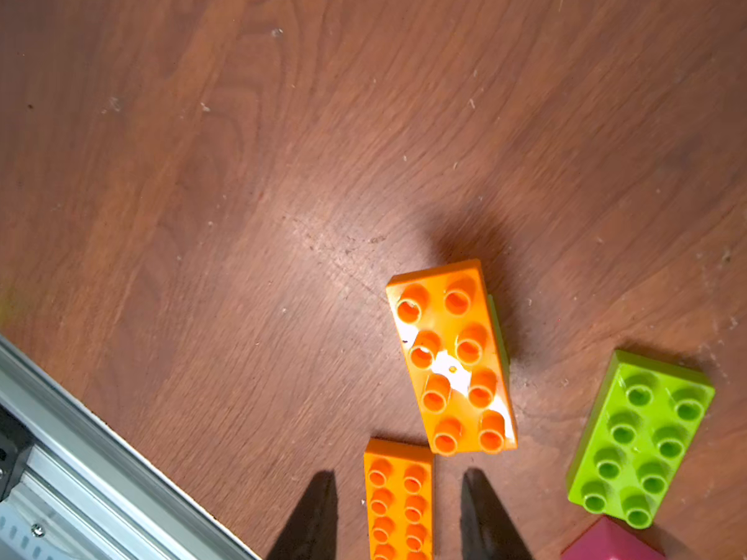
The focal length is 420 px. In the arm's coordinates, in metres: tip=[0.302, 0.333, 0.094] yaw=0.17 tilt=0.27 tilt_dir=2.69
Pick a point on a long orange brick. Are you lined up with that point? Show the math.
Long orange brick: at (451, 357)
Spot straight below the gripper: (439, 372)
Gap right in the picture ≈ 0.003 m
Gap up in the picture ≈ 0.006 m
Picture right, in the arm's axes = (cos(yaw), sin(yaw)) = (cos(0.17), sin(0.17)) = (0.986, 0.169)
Picture up, in the arm's axes = (-sin(yaw), cos(yaw)) = (-0.169, 0.986)
Move = gap right × picture right + gap up × picture up = 0.003 × (0.986, 0.169) + 0.006 × (-0.169, 0.986) = (0.002, 0.006) m
Goal = tip + move = (0.302, 0.333) + (0.002, 0.006) = (0.304, 0.339) m
Length of the move = √(0.002² + 0.006²) = 0.006 m
Lined up (within 0.02 m)? 0.006 < 0.02, so yes
